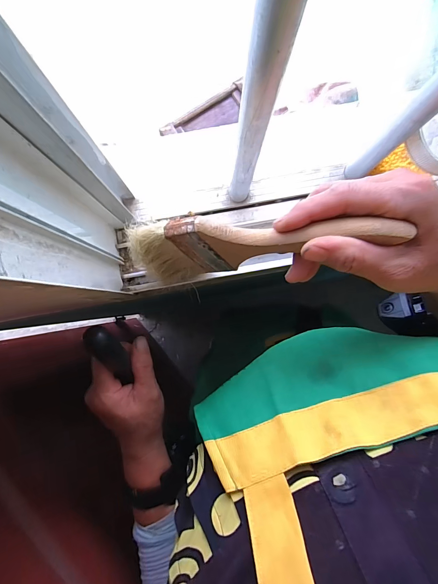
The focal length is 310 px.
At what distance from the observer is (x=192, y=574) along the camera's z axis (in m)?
0.197

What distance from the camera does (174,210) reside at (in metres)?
0.315

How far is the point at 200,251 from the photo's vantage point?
0.792ft

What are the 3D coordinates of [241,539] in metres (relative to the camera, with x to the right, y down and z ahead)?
(0.014, 0.154, 0.191)

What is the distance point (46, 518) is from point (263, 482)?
1.007 feet

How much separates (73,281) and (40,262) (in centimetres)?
3.6

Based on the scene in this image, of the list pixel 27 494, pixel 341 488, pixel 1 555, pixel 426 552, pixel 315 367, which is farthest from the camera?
pixel 27 494

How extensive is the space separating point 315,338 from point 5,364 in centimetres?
43.7

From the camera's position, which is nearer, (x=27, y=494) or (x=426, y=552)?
(x=426, y=552)

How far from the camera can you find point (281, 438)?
21.5 cm

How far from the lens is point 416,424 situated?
193mm

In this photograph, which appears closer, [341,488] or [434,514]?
[434,514]

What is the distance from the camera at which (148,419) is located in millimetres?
311

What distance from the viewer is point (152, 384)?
0.313 metres

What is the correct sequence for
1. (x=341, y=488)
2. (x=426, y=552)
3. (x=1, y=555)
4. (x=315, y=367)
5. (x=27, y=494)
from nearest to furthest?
(x=426, y=552) < (x=341, y=488) < (x=315, y=367) < (x=1, y=555) < (x=27, y=494)

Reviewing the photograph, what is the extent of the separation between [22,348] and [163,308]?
0.903m

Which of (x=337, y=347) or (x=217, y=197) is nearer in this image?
(x=337, y=347)

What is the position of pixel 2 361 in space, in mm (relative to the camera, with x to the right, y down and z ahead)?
(-315, 102, 452)

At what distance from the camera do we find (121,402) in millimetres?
301

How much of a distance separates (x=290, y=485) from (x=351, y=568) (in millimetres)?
50

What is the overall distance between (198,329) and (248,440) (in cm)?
115.9

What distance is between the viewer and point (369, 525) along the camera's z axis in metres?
0.168

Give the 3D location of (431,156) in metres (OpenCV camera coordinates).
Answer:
(0.156, -0.100, 0.230)
